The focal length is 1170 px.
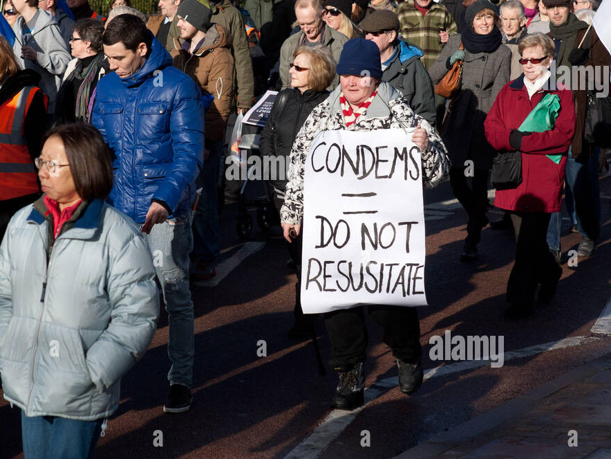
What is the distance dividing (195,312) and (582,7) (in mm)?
5746

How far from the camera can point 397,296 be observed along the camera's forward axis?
601cm

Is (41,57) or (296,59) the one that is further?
(41,57)

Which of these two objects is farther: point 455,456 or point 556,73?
point 556,73

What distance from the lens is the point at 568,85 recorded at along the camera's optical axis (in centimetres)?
960

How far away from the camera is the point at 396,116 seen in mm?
6048

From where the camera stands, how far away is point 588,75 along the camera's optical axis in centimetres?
967

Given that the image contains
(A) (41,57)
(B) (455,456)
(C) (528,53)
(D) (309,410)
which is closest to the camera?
(B) (455,456)

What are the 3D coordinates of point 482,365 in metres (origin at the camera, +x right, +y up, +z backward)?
(1.05, -0.80, -7.01)

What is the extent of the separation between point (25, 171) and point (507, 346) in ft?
10.4

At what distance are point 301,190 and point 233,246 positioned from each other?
165 inches

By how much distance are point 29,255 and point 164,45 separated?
6.96 m

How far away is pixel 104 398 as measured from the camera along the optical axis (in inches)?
158

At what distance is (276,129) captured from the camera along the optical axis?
24.0 feet

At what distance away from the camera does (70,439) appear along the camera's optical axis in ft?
13.2

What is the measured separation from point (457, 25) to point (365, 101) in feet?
32.5

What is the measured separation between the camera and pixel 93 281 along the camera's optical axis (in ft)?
13.1

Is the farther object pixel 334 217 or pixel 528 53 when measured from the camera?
pixel 528 53

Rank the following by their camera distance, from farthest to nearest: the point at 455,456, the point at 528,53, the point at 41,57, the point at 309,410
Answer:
the point at 41,57
the point at 528,53
the point at 309,410
the point at 455,456

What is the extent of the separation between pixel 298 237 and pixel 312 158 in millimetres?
849

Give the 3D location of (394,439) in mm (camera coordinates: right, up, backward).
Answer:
(433, -1023, -5753)

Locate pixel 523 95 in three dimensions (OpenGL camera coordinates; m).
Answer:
(1.51, 0.92, -8.11)

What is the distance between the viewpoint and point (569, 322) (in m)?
7.91
